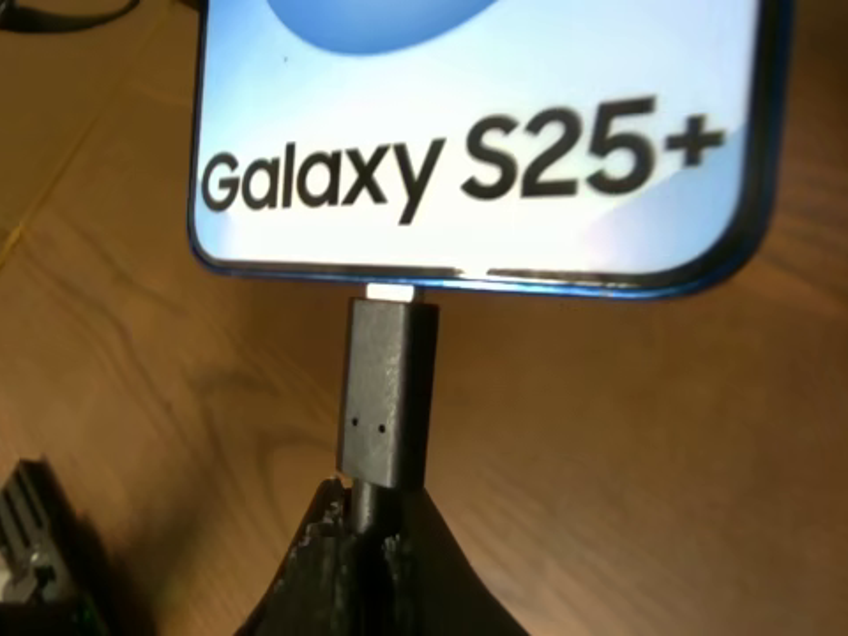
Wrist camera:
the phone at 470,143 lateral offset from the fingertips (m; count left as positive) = -0.014
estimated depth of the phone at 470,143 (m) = 0.066
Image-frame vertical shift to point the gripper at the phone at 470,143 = up
